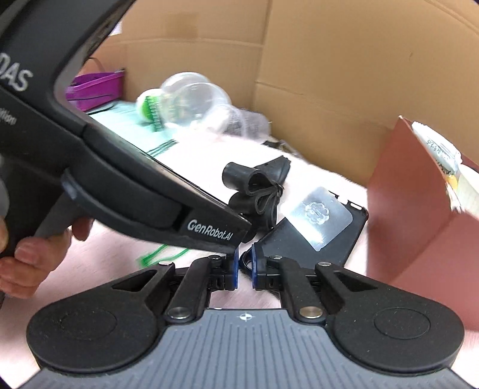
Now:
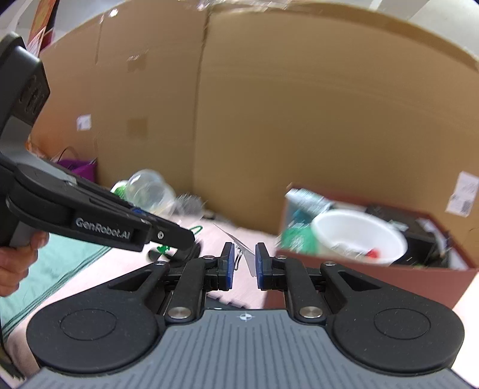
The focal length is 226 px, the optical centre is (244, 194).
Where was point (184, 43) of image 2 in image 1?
out of view
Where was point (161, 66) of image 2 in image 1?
out of view
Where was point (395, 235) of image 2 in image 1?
out of view
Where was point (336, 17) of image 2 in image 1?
out of view
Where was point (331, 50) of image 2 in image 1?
out of view
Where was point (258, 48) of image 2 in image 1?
out of view
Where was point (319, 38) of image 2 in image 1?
out of view
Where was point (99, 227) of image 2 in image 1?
on the gripper
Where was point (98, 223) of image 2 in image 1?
on the gripper
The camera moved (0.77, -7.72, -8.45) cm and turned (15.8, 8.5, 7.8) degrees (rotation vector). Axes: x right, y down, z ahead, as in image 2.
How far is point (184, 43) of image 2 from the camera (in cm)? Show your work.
In image 1: out of view, so can't triangulate
Depth by eye ≈ 37.2 cm
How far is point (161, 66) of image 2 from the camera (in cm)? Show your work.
In image 1: out of view, so can't triangulate
Depth by eye ≈ 40.2 cm
